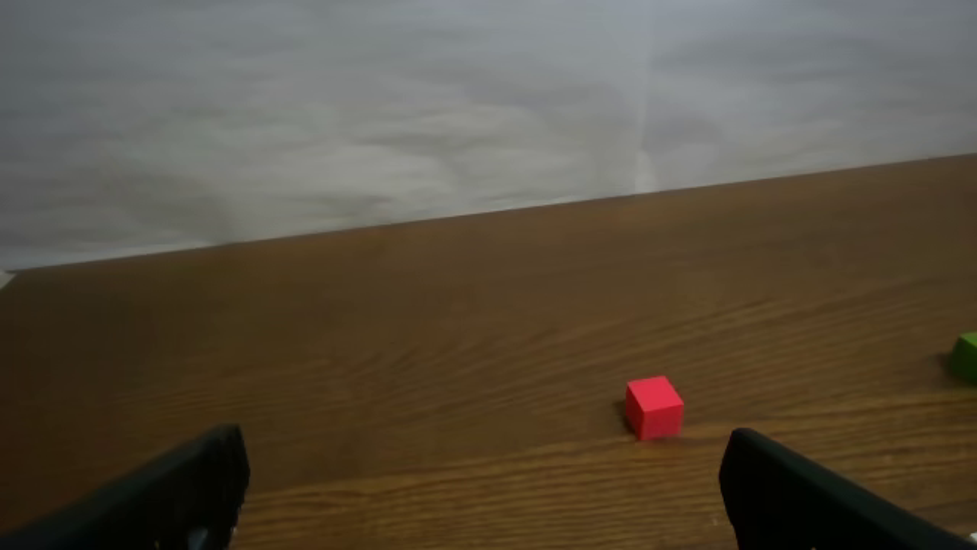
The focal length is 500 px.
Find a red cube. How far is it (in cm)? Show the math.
Pixel: (655, 408)
Opposite edges: (654, 376), (654, 439)
Apparent size = 439 - 376 = 63 px
Real size ≈ 3.9 cm
Depth = focal length · real size / apparent size = 500 · 3.9 / 63 = 31.0 cm
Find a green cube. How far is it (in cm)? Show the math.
Pixel: (965, 355)
Opposite edges: (961, 333), (961, 379)
Apparent size = 379 - 333 = 46 px
Real size ≈ 3.1 cm
Depth = focal length · real size / apparent size = 500 · 3.1 / 46 = 33.7 cm
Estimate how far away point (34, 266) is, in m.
0.629
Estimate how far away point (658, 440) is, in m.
0.309
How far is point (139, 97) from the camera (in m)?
0.543
